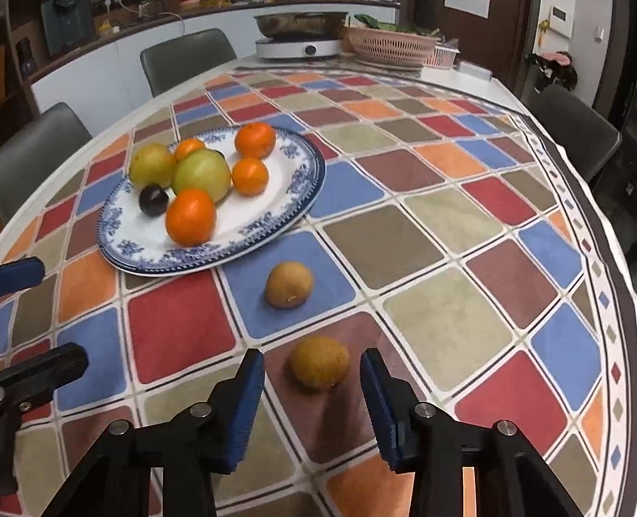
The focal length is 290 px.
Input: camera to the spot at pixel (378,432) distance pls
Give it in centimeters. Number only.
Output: 7.9
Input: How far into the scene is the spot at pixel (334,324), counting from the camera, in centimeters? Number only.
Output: 16.0
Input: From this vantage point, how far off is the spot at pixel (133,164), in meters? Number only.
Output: 0.213
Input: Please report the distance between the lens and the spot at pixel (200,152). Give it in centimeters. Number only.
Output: 20.0
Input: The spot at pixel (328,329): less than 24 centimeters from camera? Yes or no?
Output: yes
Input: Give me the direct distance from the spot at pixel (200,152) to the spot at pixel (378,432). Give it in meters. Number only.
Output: 0.215
